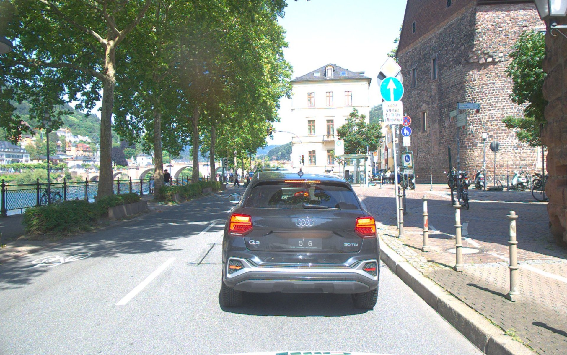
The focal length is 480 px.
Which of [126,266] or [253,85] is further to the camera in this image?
[253,85]

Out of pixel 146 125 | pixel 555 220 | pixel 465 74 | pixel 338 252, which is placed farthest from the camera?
pixel 465 74

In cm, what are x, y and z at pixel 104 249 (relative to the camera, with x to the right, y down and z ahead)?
(-389, 151, 1007)

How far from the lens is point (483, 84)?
39.3 metres

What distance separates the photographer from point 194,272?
287 inches

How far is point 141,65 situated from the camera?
882 inches

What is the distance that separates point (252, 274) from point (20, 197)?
16567mm

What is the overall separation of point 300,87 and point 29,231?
59.3m

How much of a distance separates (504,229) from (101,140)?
1485cm

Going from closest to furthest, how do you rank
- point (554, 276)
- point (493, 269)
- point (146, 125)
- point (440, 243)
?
point (554, 276)
point (493, 269)
point (440, 243)
point (146, 125)

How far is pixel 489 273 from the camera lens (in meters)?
6.22

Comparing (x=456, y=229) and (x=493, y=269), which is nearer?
(x=493, y=269)

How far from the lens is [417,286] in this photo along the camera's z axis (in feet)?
20.7

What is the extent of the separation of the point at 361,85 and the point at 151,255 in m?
62.2

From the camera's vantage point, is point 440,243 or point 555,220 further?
point 440,243

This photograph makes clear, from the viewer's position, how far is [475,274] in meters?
6.18

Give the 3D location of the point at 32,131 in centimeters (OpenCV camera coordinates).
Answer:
(-1148, -185, 2138)

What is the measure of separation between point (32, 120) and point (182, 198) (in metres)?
9.44

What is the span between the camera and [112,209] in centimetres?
1670

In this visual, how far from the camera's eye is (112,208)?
16721 mm

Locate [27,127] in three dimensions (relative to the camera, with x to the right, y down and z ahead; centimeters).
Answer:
(-1174, -202, 2150)

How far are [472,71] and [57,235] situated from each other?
36.4m

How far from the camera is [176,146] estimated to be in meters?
49.1
